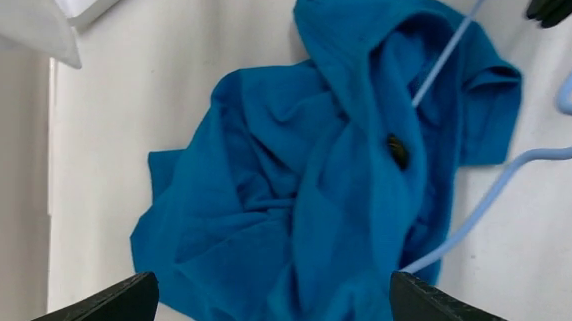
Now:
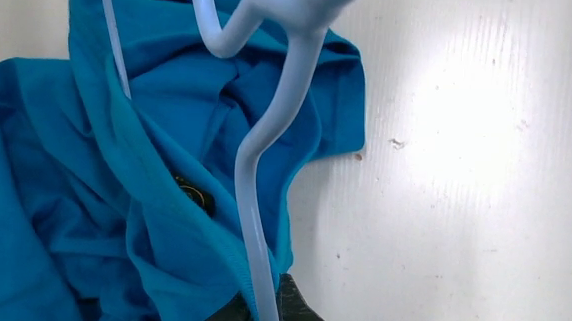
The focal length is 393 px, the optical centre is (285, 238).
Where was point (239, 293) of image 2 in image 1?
on the gripper
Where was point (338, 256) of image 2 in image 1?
[473, 256]
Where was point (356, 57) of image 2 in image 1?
[517, 80]
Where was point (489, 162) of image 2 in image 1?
out of view
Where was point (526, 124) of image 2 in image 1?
out of view
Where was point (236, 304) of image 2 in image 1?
on the gripper
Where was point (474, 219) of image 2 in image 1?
out of view
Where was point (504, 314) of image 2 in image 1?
out of view
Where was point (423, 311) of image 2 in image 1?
out of view
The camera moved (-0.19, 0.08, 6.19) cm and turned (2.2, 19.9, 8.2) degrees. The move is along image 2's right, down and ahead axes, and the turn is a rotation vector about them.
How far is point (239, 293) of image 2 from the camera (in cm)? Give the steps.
Same point in image 1: it moves with the camera, so can't triangulate
Estimated depth ~ 11.8 cm
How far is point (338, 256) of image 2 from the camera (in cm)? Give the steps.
Same point in image 1: (473, 256)
Lens distortion: small
With the camera's turn undone = (473, 256) rotated by (-2.2, -19.9, -8.2) degrees = (326, 254)
Shift in x = 326 - 338 = -12 px
Pixels from centre = 326 - 285 = 41 px
Depth = (focal length * move right - pixels from centre * move ahead) / shift = (393 * (-0.19) - 41 * 6.19) / (-12) = (-74.67 - 253.79) / (-12) = -328.46 / (-12) = 27.4 cm
